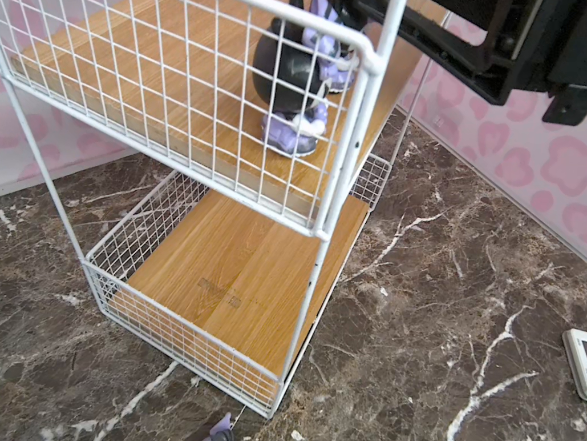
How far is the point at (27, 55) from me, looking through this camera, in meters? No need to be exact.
approximately 0.21 meters

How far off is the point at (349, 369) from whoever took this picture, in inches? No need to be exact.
approximately 15 inches

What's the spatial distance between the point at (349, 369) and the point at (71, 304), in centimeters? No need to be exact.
approximately 29 centimeters

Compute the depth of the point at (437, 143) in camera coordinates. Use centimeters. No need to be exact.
approximately 67 centimeters

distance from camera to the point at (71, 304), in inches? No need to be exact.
approximately 15 inches

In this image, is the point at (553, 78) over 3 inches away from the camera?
yes

